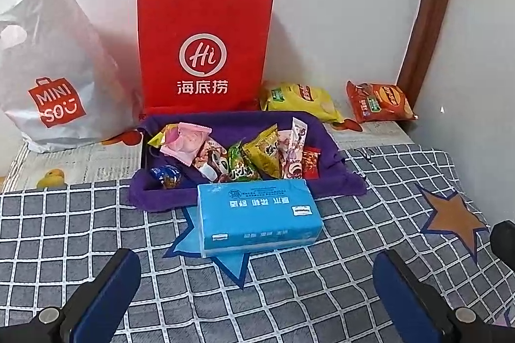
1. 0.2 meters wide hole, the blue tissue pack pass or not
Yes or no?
Yes
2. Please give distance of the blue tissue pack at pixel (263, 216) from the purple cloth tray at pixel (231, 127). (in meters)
About 0.265 meters
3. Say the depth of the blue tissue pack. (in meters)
About 0.373 meters
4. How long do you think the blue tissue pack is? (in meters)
About 0.154 meters
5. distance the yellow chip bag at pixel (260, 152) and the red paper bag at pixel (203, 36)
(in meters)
About 0.223 meters
